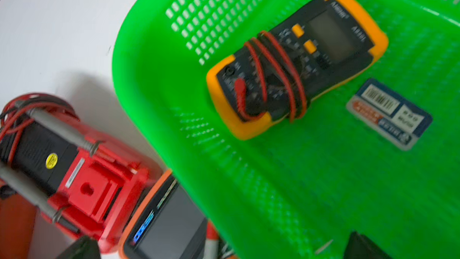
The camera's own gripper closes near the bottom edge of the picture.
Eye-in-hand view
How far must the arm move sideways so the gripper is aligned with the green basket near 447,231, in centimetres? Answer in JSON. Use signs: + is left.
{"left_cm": -15.5}

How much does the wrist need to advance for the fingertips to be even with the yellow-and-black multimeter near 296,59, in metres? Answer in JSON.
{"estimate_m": 0.135}

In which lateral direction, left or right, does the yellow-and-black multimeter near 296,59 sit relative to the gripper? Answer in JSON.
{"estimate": "right"}

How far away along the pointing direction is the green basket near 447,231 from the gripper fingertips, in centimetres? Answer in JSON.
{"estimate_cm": 6.0}

